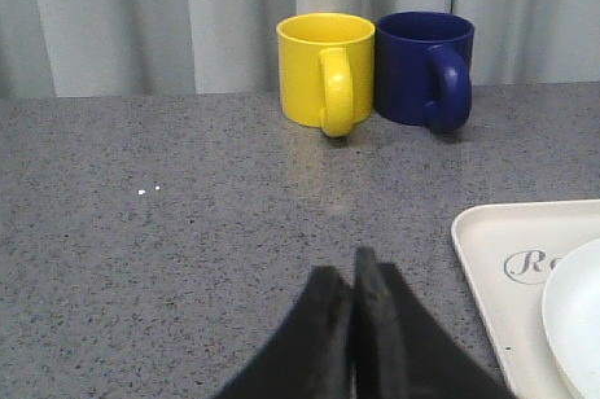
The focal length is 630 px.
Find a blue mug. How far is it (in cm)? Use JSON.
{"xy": [423, 47], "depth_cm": 53.7}
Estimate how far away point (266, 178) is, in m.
0.499
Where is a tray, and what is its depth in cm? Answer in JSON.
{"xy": [509, 245], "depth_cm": 42.2}
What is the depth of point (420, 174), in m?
0.505
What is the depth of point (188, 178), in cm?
49.9
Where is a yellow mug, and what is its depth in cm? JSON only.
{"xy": [325, 48], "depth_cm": 53.2}
